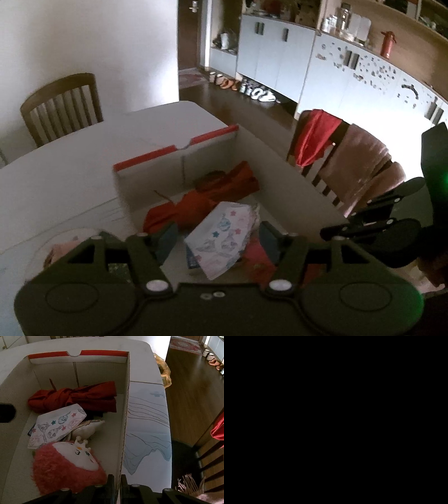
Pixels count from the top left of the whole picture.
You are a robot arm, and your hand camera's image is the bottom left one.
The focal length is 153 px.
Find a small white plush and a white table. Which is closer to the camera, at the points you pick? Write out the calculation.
Small white plush: pixel (90, 428), depth: about 22.3 cm
White table: pixel (146, 366), depth: about 37.7 cm
Depths: 22.3 < 37.7
Answer: small white plush
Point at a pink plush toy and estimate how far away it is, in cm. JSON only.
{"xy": [64, 466], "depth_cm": 14.9}
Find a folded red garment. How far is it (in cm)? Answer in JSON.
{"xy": [76, 397], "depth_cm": 24.3}
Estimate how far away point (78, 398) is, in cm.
24.3
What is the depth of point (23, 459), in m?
0.237
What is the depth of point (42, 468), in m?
0.146
